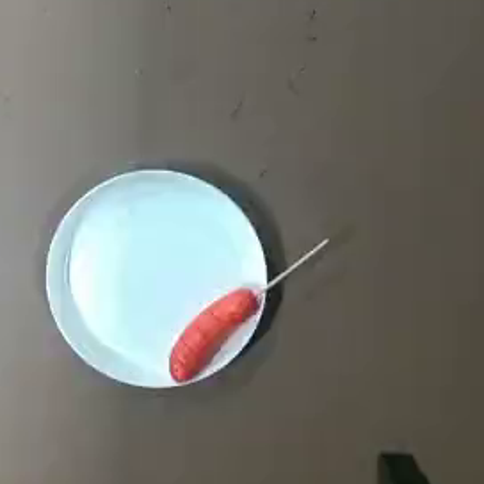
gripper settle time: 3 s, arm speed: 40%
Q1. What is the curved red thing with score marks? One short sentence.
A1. It looks like a sausage on a thin stick.

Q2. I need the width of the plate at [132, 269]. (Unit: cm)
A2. The plate at [132, 269] measures 18.6cm across.

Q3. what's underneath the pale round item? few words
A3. a grey-brown flat surface

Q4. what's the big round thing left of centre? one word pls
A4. Plate

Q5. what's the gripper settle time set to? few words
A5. 3 s

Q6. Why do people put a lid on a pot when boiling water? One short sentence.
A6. It keeps the heat in so the water boils faster.

